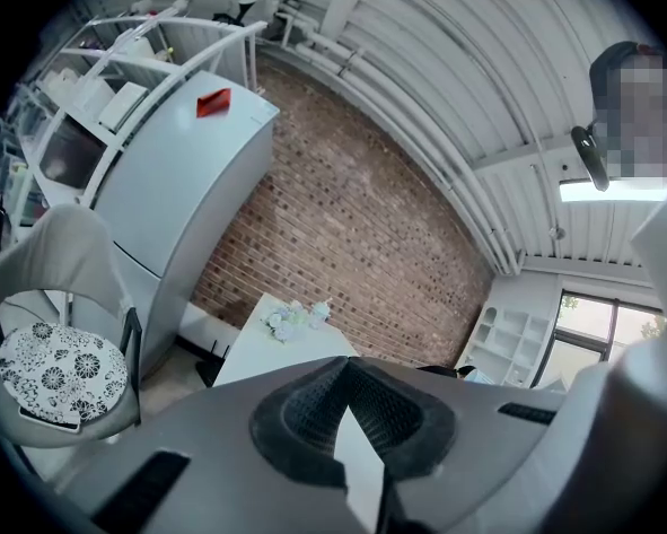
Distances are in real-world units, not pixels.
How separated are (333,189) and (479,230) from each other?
189.7 cm

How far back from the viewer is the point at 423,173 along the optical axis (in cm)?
157.9

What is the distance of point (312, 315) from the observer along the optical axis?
0.939m

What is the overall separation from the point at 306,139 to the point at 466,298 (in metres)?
2.686

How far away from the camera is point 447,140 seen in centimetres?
109.0

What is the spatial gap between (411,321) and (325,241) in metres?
1.245

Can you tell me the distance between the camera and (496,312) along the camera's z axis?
5.994 feet

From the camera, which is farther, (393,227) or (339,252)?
(393,227)

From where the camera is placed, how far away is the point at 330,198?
130.7 cm

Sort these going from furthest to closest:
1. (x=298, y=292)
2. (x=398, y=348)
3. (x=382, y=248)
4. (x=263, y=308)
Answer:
(x=398, y=348) > (x=382, y=248) > (x=298, y=292) > (x=263, y=308)

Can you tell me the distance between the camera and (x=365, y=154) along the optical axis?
135.9 centimetres

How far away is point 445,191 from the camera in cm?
163.1

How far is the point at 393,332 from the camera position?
161.4 cm

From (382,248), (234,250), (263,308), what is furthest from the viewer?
(382,248)

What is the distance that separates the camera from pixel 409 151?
147.5cm

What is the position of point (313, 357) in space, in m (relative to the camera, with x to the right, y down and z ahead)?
(-0.079, 0.336, 0.590)

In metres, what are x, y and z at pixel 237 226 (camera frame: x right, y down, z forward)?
(-0.680, -0.288, 1.123)

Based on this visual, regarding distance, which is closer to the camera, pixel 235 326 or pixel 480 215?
pixel 235 326

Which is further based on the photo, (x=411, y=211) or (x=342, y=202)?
(x=411, y=211)

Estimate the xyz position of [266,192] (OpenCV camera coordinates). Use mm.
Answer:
(-488, -543, 1163)

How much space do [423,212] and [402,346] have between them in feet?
4.776

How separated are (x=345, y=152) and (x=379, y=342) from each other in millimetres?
1787

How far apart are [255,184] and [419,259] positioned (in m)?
1.597
